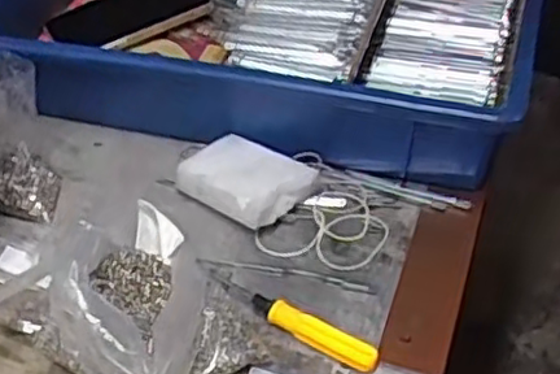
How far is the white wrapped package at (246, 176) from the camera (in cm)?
56.2
